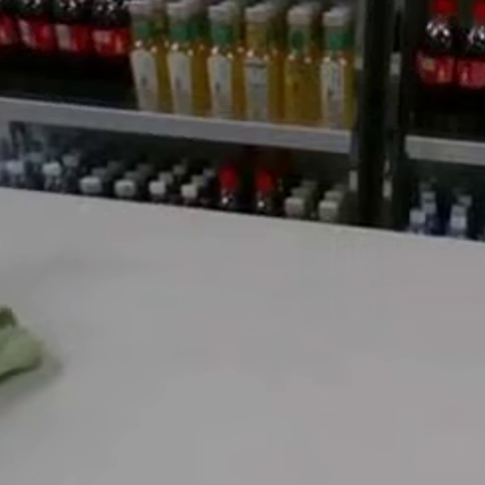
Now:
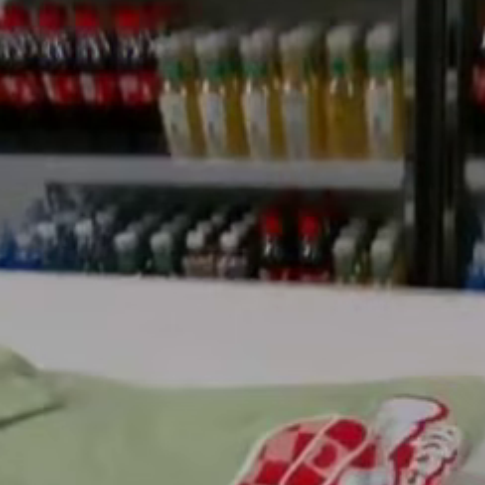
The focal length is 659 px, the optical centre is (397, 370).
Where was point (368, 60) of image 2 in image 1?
[324, 36]
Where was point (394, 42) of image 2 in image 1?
[348, 22]
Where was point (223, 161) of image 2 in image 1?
[187, 117]
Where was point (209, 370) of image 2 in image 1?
[184, 258]
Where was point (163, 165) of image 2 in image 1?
[129, 115]
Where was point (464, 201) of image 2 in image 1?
[402, 172]
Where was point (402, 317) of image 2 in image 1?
[331, 235]
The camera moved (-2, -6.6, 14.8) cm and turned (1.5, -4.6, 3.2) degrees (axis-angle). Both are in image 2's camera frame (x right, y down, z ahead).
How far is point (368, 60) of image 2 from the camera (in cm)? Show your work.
In image 1: (324, 36)
Lens distortion: small
Corrected for the turn = (324, 36) rotated by (-1.5, 4.6, -3.2) degrees = (360, 63)
Disparity in x = 360 - 368 = -8 px, too small to triangulate
Depth by eye ≈ 107.2 cm
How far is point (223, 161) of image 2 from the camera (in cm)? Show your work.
In image 1: (187, 117)
Lens distortion: small
Corrected for the turn = (187, 117) rotated by (-1.5, 4.6, -3.2) degrees = (233, 152)
Disparity in x = 233 - 223 = 10 px
Pixels from centre = 233 - 397 = -164 px
Depth = (focal length · move right - pixels from centre · move ahead) / disparity = (659 · (-2) - (-164) · 14.8) / 10 = (-1318 - (-2427.2)) / 10 = 1109.2 / 10 = 110.9 cm
